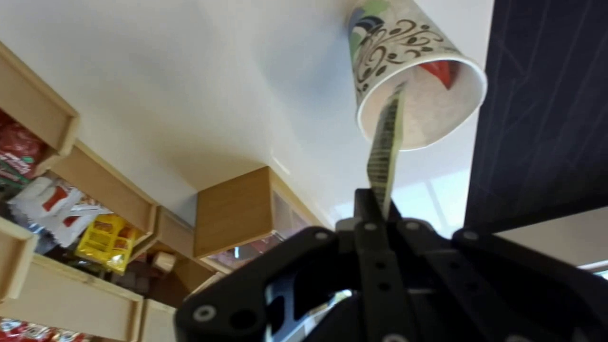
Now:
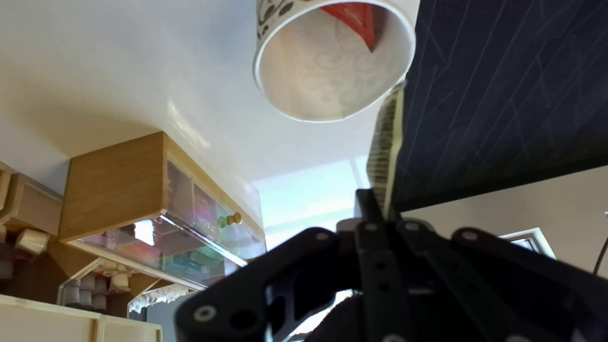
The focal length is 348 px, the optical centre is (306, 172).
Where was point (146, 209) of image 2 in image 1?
[259, 230]
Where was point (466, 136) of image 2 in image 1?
[557, 149]
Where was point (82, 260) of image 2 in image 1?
[200, 277]
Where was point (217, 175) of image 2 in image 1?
[309, 200]
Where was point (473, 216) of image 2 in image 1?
[573, 237]
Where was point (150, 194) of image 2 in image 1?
[262, 218]
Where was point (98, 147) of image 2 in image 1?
[218, 182]
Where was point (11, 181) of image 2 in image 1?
[156, 212]
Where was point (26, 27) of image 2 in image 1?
[181, 97]
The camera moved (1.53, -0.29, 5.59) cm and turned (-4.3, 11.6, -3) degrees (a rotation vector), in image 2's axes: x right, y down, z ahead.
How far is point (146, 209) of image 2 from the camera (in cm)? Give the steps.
Match in image 1: (259, 230)
Lens distortion: small
With the camera's turn undone = (259, 230) rotated by (4.3, -11.6, 3) degrees = (183, 201)
Disparity in x = 183 - 146 = 37 px
Pixels from centre = 183 - 306 = -123 px
Depth = (focal length · move right - pixels from centre · move ahead) / disparity = (348 · 1.53 - (-123) · 5.59) / 37 = (532.44 - (-687.57)) / 37 = 1220.01 / 37 = 33.0 cm
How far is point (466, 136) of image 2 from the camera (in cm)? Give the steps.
Match in image 1: (557, 149)
Lens distortion: small
With the camera's turn undone = (557, 149) rotated by (4.3, -11.6, 3) degrees = (465, 137)
Disparity in x = 465 - 466 = -1 px, too small to triangulate
Depth by eye ≈ 217.8 cm
